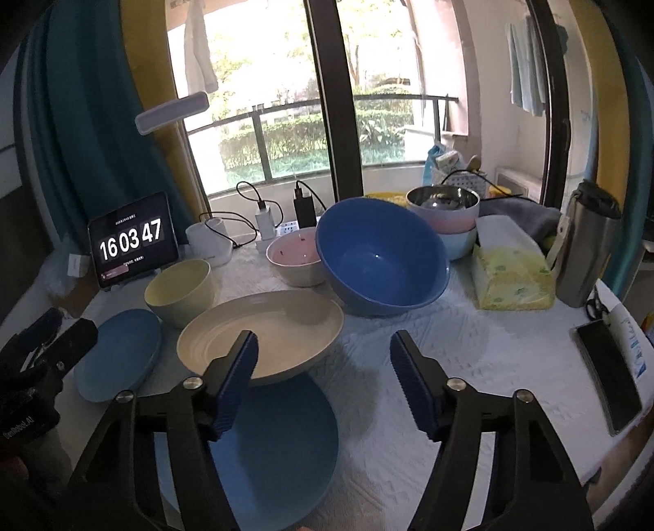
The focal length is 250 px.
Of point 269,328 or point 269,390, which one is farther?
point 269,328

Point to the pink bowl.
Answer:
(294,262)

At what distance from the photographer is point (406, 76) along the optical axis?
1.596 metres

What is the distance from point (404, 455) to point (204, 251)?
0.506 metres

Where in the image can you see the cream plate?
(262, 335)

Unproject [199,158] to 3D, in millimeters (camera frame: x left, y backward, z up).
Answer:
(1053, -1813, 924)

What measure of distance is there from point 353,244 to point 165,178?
0.443 metres

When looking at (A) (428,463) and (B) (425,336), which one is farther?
(B) (425,336)

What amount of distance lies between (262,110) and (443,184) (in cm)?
179.7

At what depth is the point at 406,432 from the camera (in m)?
0.182

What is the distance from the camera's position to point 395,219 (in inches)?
13.10

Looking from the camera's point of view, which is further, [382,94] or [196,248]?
[382,94]

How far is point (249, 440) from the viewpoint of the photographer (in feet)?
0.624

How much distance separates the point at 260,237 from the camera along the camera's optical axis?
495mm

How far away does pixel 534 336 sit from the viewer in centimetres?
22.0

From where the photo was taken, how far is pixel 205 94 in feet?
1.129

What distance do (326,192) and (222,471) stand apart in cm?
202.1

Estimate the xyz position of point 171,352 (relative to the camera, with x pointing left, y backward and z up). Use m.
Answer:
(0.218, -0.299, -0.123)

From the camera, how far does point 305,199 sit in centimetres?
47.5
